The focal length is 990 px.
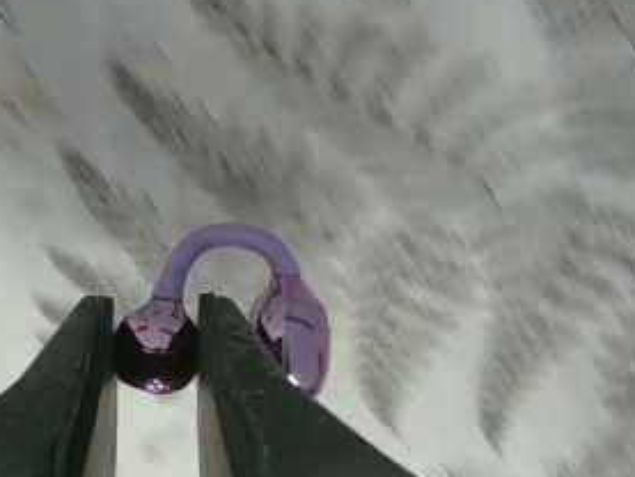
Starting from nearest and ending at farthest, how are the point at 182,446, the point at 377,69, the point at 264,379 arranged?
the point at 264,379, the point at 377,69, the point at 182,446

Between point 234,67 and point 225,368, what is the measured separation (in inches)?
1.86

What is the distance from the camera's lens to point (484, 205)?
150 millimetres

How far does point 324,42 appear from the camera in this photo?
0.135 meters

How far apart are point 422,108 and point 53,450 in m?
0.076

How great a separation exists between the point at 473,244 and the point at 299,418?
0.064 metres

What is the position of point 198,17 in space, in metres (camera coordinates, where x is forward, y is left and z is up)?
(0.134, 0.017, 0.030)

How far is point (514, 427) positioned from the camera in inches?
7.01

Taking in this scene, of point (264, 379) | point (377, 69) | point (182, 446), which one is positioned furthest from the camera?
point (182, 446)

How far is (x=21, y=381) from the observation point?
105 millimetres

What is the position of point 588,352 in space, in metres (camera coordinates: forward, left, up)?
(0.166, -0.042, -0.018)

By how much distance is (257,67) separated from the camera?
0.138m

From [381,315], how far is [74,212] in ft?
0.172

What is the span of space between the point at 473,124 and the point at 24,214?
0.235 feet

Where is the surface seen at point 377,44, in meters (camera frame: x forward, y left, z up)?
(0.135, -0.008, 0.026)

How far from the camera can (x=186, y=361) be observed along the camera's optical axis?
0.142 metres

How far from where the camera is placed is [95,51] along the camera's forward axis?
0.454ft

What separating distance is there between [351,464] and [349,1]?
0.068m

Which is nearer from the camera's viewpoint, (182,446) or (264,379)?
(264,379)

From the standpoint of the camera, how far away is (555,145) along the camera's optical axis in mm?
143

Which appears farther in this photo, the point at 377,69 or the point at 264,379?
the point at 377,69

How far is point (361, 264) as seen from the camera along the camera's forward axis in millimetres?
159
